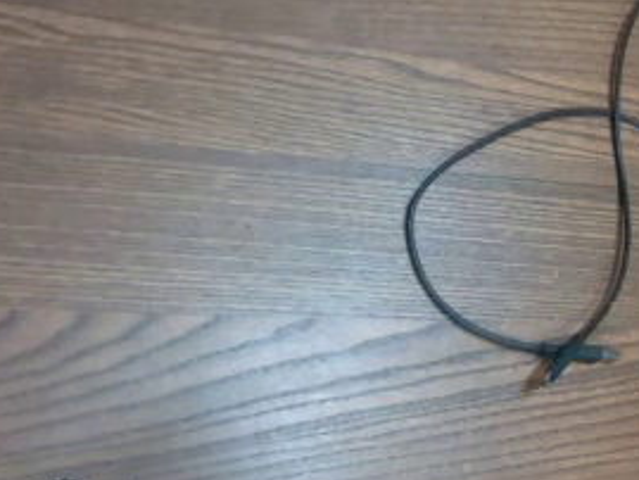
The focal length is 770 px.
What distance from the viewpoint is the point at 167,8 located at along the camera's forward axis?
1.512 feet

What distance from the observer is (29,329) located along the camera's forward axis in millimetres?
409

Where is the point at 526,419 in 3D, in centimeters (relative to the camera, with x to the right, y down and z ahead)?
(11.8, 10.3, 42.7)

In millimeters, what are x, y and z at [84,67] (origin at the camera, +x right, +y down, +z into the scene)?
(-121, -91, 445)

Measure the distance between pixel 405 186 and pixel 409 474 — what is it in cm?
16.3

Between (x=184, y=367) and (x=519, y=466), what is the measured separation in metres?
0.19

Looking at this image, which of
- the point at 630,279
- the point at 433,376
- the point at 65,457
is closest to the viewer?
the point at 65,457

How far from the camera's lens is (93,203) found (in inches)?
16.86

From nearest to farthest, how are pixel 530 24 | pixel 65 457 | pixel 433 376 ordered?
pixel 65 457, pixel 433 376, pixel 530 24

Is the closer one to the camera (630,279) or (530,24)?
(630,279)

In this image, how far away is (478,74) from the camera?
478 mm

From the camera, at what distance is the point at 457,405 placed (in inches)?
16.72

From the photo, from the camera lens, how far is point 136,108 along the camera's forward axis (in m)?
0.44

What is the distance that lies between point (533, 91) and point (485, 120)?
4.0 cm

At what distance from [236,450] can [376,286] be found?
0.370ft

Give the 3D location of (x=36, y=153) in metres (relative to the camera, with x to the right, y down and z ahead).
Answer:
(-0.139, -0.044, 0.431)

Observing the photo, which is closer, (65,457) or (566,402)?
(65,457)

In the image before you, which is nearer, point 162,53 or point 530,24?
point 162,53

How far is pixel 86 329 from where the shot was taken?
41.2 cm

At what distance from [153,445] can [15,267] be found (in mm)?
110

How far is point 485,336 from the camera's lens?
43.7cm

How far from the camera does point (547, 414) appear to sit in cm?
43.0

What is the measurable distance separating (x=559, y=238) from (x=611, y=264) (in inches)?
1.50
